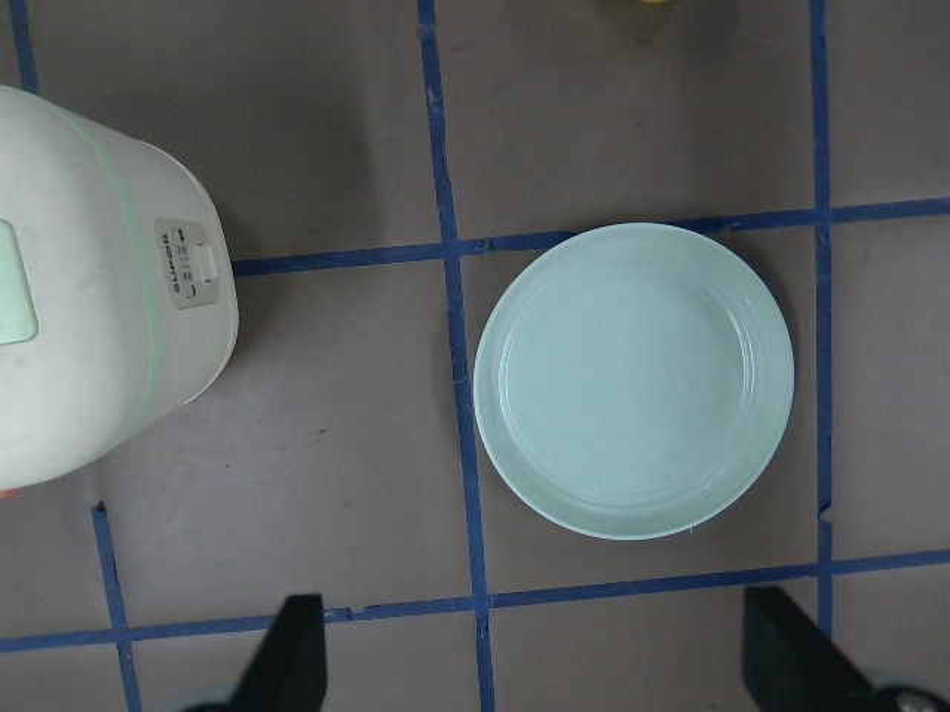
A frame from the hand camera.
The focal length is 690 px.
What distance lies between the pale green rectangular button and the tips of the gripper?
About 8.6 in
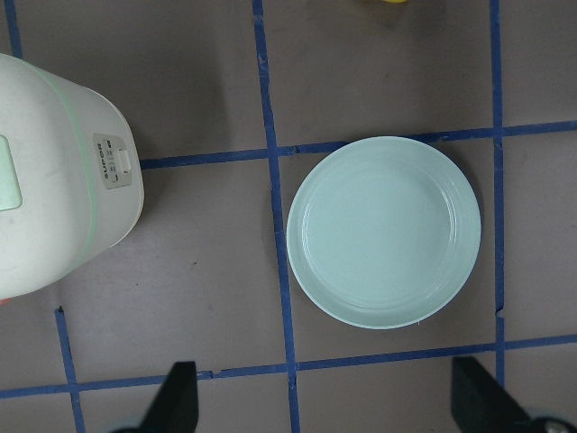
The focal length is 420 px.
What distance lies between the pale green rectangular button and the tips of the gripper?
About 8.6 in
